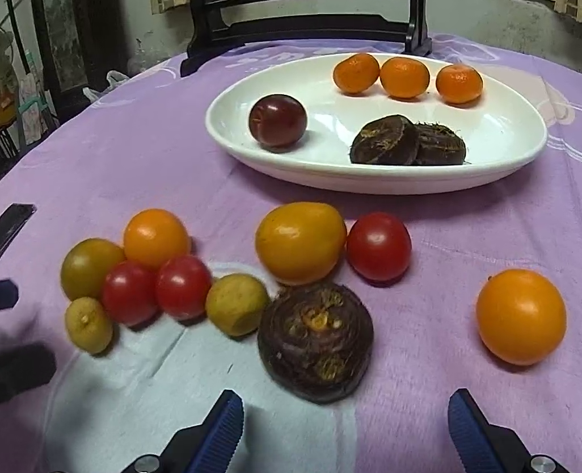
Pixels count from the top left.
Tell me the distance from the camera to the yellow fruit at pixel [236, 305]. -> 13.6 cm.
How far is the yellow fruit at pixel [236, 305] from the dark brown fruit at pixel [315, 342]? -> Around 3.8 cm, point to point.
Check whether the distance from the camera to the dark brown fruit at pixel [315, 342] exceeds 8 cm. -> yes
distance from camera to the point at [442, 107]? -> Its depth is about 28.1 cm.
Can you tell how far the point at [232, 418] is from the camera? -> Estimated at 10.1 cm.
How much is the distance from the point at [317, 82] to the point at [442, 107]? -> My estimate is 12.4 cm.
